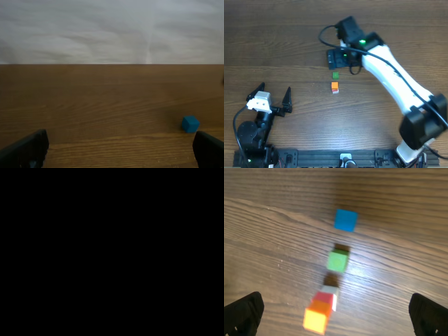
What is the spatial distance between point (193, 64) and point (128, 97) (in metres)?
0.460

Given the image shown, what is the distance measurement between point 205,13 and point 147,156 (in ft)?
2.001

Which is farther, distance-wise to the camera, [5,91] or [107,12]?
[107,12]

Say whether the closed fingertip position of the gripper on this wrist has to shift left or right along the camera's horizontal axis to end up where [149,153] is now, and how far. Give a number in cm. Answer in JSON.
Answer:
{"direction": "right", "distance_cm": 6.9}

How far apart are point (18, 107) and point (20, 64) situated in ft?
0.927

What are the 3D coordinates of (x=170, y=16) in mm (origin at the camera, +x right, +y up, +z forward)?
(232, 266, 584)

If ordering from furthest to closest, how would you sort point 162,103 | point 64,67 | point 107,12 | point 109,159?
point 64,67, point 107,12, point 162,103, point 109,159

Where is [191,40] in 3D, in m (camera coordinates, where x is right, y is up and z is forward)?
(0.352, 0.191, 0.650)

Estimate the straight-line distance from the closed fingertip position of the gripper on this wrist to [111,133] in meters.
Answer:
0.242

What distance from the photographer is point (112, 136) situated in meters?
0.319

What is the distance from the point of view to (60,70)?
579mm

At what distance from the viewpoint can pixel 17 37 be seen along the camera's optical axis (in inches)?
21.83

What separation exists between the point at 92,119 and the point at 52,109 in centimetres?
10.8

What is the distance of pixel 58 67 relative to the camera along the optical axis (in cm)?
59.8

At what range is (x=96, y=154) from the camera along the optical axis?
0.933 feet

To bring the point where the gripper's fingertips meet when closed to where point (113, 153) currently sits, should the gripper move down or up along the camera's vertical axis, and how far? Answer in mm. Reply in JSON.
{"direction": "down", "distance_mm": 97}

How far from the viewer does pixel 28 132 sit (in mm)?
320

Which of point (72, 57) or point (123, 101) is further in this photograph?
point (72, 57)

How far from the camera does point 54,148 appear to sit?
11.47 inches

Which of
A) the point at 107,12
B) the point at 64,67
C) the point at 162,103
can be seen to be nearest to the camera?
the point at 162,103

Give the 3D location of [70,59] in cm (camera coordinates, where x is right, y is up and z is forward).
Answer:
(-16.9, 10.0, 62.7)

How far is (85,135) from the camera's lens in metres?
0.321

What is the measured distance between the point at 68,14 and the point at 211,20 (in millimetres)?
579

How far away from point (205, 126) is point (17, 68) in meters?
0.635

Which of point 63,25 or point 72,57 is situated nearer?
point 63,25

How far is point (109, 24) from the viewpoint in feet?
1.881

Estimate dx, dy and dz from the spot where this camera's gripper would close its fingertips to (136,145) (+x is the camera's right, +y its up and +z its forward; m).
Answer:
(0.046, -0.089, 0.208)
